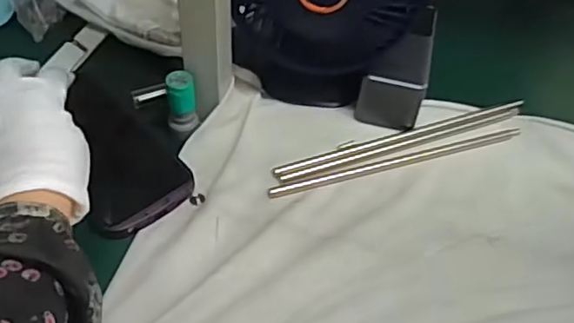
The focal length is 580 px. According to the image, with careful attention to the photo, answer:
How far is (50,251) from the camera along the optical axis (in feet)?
0.939

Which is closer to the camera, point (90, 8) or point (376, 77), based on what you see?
point (376, 77)

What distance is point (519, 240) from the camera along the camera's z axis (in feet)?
1.411

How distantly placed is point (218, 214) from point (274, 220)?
0.134 ft

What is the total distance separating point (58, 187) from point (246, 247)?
13.6cm

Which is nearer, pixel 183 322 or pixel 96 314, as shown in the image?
pixel 96 314

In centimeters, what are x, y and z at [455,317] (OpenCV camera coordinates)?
(11.2, 10.4, 38.9)

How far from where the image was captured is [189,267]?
39.4 cm

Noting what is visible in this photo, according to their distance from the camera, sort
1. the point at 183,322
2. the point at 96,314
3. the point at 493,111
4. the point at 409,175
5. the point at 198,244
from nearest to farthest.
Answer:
the point at 96,314 < the point at 183,322 < the point at 198,244 < the point at 409,175 < the point at 493,111

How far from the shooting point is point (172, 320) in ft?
1.209

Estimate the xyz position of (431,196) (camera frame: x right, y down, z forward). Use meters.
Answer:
(0.112, 0.027, 0.453)

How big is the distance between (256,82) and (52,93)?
0.199 metres

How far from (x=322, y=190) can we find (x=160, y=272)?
13.5 cm

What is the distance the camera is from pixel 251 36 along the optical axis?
483 millimetres

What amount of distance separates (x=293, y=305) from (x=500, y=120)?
10.22 inches

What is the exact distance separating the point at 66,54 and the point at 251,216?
0.834ft

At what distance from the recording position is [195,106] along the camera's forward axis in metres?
0.464

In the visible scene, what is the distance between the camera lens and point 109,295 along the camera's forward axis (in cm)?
37.4

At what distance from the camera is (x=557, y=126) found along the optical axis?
51.6 centimetres

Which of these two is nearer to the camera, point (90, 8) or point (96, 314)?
point (96, 314)

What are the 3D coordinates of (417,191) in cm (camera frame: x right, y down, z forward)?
(10.2, 2.3, 45.4)

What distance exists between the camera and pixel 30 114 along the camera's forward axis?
34.6cm

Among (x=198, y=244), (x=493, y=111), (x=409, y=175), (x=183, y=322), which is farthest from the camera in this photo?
(x=493, y=111)
